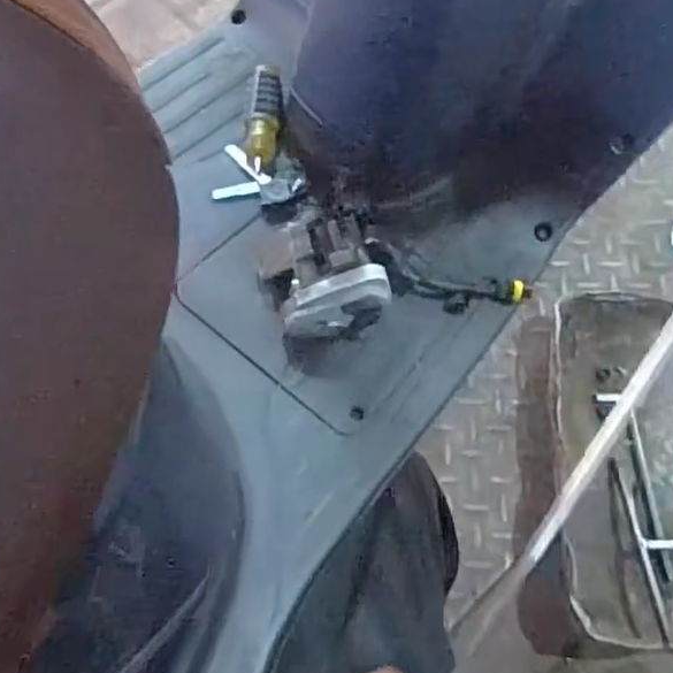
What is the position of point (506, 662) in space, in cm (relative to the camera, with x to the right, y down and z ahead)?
(17.4, 33.5, 73.2)

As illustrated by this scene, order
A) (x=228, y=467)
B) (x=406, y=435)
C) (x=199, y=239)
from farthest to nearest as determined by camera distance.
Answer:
(x=199, y=239)
(x=406, y=435)
(x=228, y=467)

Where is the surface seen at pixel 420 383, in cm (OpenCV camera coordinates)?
(6.2, 3.5, 52.3)

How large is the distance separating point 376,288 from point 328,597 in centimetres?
22.3

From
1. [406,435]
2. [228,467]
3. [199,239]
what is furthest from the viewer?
[199,239]

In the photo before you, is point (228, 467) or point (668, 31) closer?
point (228, 467)

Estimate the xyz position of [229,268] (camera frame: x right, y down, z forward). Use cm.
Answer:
(-8.5, -5.4, 54.1)

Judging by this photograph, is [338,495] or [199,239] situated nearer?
[338,495]

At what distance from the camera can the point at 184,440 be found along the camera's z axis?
16.90 inches

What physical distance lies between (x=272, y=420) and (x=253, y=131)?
254 mm

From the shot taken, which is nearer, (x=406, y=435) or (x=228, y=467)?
(x=228, y=467)

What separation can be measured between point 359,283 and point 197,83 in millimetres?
288

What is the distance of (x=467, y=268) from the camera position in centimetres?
58.9

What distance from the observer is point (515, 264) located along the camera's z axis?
0.589 meters

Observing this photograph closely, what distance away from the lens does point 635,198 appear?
3.122 ft

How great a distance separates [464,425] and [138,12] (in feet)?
2.723

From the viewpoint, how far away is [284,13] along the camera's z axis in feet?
2.121

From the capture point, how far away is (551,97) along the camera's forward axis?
1.809 feet

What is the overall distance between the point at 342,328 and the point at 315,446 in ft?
0.290

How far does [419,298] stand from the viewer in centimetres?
55.0

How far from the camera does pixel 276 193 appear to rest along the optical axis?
1.872 feet

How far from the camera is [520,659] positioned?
2.417ft

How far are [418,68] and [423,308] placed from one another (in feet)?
0.609
